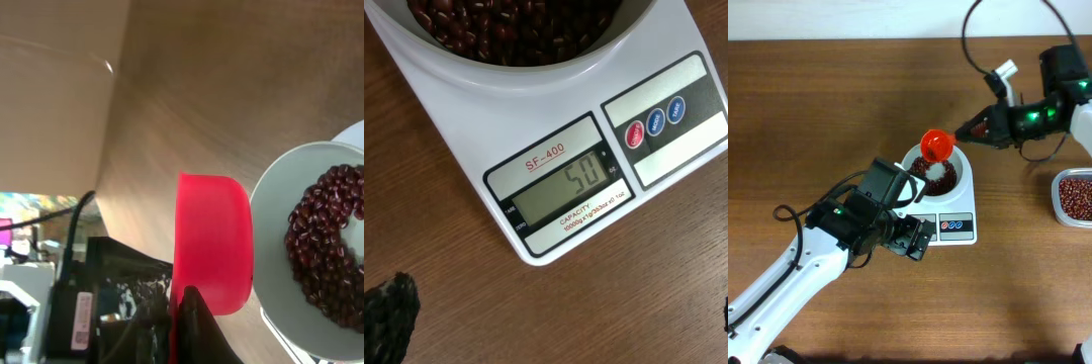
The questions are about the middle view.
**How far past the fingertips, in the pointing direction, is the digital scale located at x=588, y=152? No need to be exact.**
~10cm

